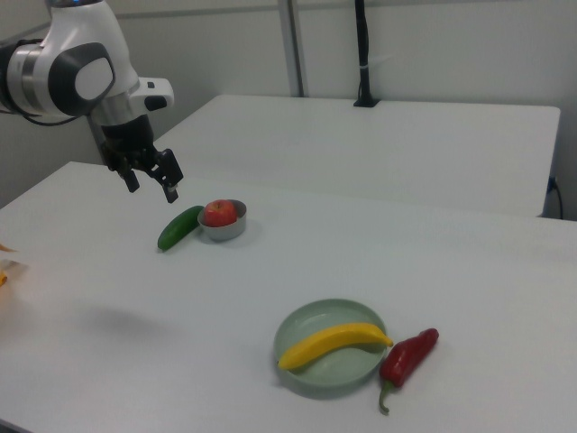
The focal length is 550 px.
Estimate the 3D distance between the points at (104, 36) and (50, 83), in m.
0.113
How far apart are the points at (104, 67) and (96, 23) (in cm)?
6.1
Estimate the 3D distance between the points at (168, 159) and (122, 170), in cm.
11.9
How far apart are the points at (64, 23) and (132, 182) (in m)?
0.329
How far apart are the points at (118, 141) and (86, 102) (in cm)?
13.7
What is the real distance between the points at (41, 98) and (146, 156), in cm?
21.2
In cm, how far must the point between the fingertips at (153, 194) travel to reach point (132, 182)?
4.7
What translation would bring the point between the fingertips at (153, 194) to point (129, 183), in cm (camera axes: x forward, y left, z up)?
0.2, 4.5, 2.0
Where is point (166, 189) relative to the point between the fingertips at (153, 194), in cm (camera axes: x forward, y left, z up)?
-4.8, -3.3, 0.6
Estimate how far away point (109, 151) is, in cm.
95.0
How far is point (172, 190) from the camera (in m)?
0.944
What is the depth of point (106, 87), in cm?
76.2
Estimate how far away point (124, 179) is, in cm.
98.1
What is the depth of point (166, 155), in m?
0.894
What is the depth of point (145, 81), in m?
0.869
